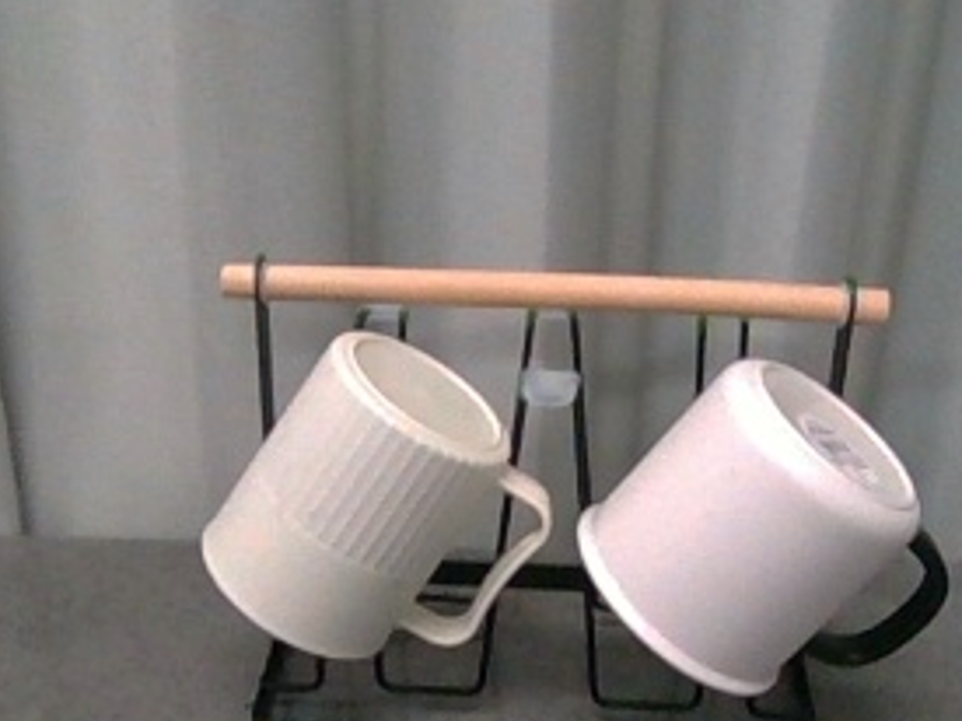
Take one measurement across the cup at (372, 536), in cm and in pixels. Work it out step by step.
Physical span ≈ 11.3 cm
Opposite edges: (296, 647), (473, 391)
Span in the image = √((473 - 296)² + (647 - 391)²) = 311 px
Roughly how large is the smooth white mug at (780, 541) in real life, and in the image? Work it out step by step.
Physical span ≈ 10.9 cm
Opposite edges: (666, 660), (880, 439)
Span in the image = √((880 - 666)² + (660 - 439)²) = 308 px
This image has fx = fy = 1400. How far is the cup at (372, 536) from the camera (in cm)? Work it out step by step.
Distance from the camera = focal length · physical span / span in the image = 1400 · 11.3 / 311 = 50.9 cm
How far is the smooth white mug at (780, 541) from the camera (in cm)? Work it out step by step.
Distance from the camera = focal length · physical span / span in the image = 1400 · 10.9 / 308 = 49.5 cm
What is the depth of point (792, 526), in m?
0.455
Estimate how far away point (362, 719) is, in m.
0.568
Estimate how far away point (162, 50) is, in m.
0.572
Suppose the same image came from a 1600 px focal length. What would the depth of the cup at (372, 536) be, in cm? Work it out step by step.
Distance from the camera = focal length · physical span / span in the image = 1600 · 11.3 / 311 = 58.1 cm
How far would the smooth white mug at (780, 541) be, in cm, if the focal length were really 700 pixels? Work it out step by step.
Distance from the camera = focal length · physical span / span in the image = 700 · 10.9 / 308 = 24.8 cm
